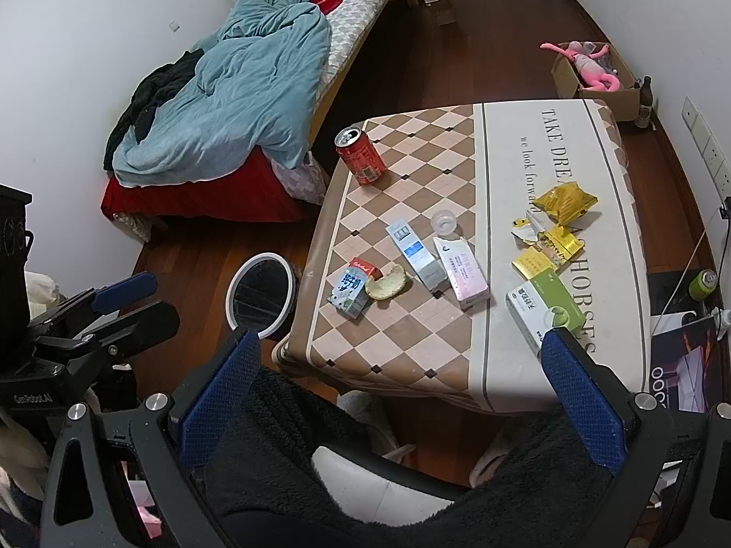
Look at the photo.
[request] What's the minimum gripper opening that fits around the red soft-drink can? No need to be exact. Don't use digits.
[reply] Sixty-one millimetres
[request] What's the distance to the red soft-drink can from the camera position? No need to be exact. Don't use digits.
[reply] Five hundred eighty-four millimetres
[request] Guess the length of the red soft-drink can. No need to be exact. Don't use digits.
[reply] One hundred sixteen millimetres
